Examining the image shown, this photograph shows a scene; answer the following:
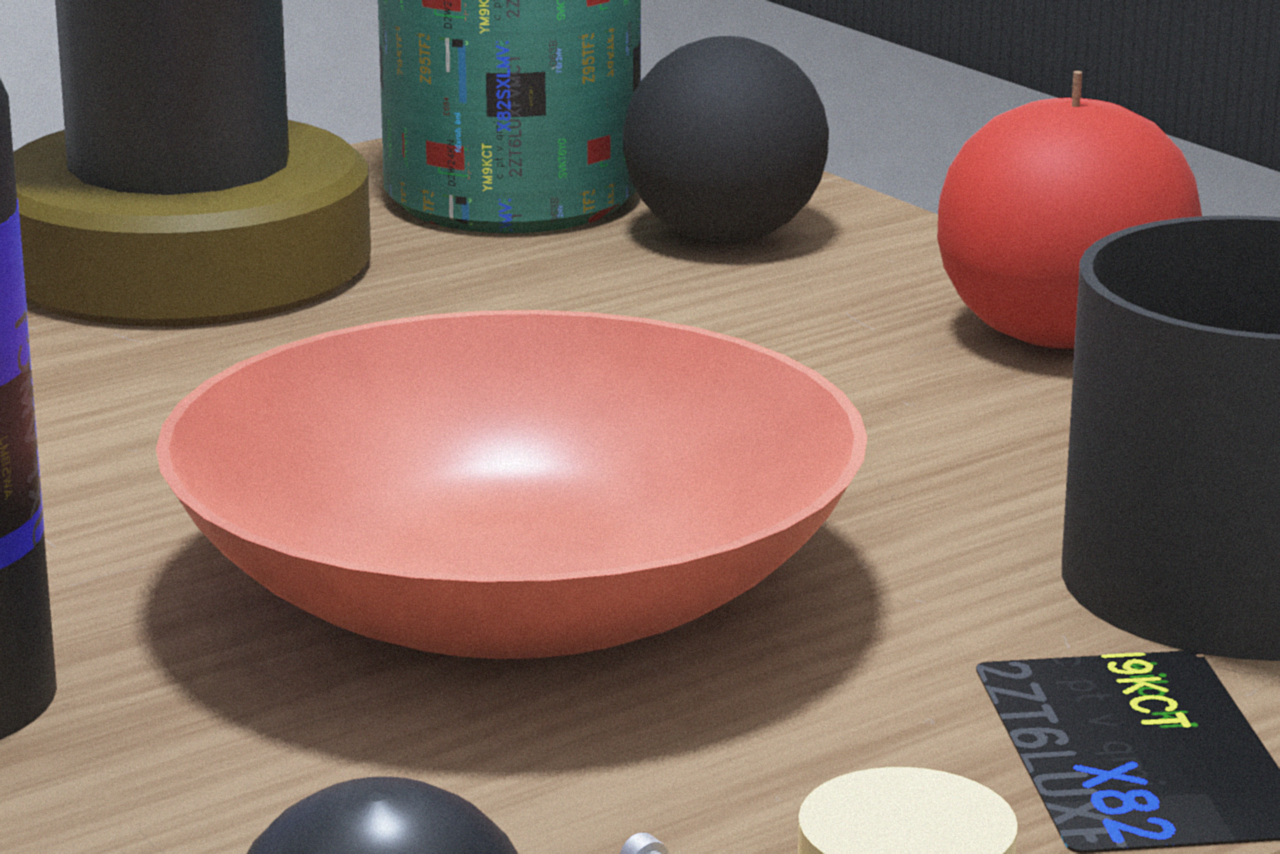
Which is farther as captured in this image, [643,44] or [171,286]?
[643,44]

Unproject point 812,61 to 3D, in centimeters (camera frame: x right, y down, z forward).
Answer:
(26.1, -55.4, 448.1)

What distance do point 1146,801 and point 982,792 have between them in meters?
0.058

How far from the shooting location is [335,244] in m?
0.910

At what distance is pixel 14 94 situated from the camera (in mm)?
4305

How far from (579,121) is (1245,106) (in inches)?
124.44

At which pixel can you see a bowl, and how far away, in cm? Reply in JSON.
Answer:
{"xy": [512, 475], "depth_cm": 76.8}

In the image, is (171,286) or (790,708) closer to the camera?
(790,708)

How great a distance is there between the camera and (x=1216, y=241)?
2.422 feet

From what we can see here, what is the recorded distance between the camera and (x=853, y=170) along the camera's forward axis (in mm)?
3969

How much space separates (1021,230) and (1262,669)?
0.195 metres

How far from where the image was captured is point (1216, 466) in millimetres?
672

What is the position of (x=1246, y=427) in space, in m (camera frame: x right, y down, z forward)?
(0.137, 0.000, 0.667)

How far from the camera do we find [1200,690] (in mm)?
671

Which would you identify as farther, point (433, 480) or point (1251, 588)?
point (433, 480)

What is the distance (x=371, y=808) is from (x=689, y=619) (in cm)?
17.7

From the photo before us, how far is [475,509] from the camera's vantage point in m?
0.756

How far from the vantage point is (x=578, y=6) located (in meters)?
0.947
